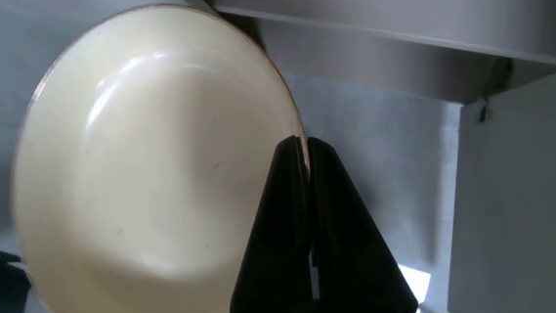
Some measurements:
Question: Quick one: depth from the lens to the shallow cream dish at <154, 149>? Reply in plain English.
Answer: The distance between the lens and the shallow cream dish at <154, 149> is 6.7 inches.

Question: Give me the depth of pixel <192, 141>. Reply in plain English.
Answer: The depth of pixel <192, 141> is 6.5 inches.

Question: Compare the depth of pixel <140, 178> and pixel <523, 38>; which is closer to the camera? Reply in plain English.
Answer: Of pixel <140, 178> and pixel <523, 38>, the lower depth value goes to pixel <140, 178>.

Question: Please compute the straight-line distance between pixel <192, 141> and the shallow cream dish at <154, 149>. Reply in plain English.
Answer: As the crow flies, pixel <192, 141> to the shallow cream dish at <154, 149> is 0.9 inches.

